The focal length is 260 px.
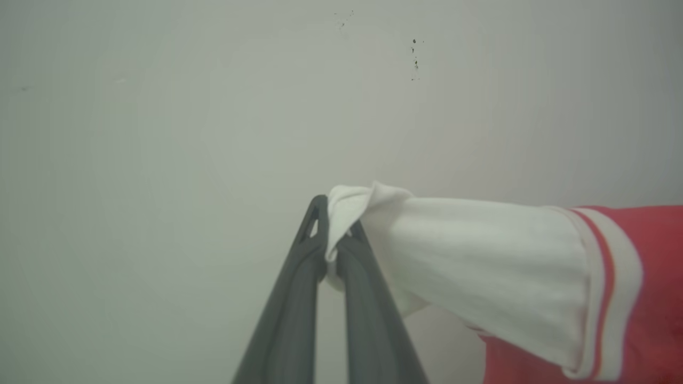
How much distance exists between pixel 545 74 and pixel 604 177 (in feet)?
0.567

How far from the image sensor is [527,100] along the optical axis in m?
0.340

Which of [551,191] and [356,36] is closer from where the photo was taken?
[551,191]

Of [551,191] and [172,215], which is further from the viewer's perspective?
[172,215]

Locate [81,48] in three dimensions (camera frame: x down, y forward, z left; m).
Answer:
(-0.207, 0.375, 0.394)

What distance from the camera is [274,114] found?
42.5cm

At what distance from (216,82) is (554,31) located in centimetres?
48.4

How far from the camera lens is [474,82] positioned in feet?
1.165

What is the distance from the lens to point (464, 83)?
1.185 ft

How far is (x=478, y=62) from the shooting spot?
0.343 metres

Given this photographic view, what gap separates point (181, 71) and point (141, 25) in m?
0.088

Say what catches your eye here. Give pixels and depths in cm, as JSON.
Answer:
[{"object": "pale wall", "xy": [160, 107], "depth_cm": 40.3}]

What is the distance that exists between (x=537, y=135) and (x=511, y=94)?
2.61 inches

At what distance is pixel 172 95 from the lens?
403mm

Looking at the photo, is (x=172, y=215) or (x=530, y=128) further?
(x=172, y=215)

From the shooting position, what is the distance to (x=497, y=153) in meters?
0.360

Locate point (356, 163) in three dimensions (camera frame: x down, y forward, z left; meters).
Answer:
(-0.034, 0.440, -0.028)

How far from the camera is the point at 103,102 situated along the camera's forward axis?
38.8 centimetres
